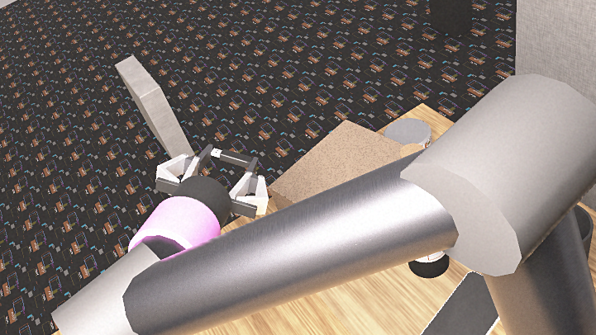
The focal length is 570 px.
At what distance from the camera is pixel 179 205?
1.742ft

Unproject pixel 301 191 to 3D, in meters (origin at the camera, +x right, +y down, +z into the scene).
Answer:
(0.005, 0.038, 0.908)

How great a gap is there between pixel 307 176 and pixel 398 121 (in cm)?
22.9

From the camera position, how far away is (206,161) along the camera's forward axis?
2.259 feet

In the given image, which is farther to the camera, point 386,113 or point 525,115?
point 386,113

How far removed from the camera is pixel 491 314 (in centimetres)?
77.0

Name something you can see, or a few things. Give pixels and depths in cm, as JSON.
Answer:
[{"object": "phone", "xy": [460, 325], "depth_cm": 76.9}, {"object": "plug", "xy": [232, 158], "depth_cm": 69.5}]

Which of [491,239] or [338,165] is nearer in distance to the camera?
[491,239]

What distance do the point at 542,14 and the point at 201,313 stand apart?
95.9cm

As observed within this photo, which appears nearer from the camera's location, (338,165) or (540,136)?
(540,136)

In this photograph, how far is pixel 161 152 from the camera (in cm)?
256.6

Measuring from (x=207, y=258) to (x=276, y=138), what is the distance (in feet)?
6.746

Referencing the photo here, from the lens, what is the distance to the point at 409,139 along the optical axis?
1.007 meters

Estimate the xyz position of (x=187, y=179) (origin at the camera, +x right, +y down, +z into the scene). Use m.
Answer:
(-0.117, 0.013, 0.593)

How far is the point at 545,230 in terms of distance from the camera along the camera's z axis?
0.979 feet

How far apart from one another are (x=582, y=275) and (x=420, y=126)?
0.696 meters

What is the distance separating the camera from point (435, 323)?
30.71 inches

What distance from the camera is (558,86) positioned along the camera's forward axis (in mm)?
316
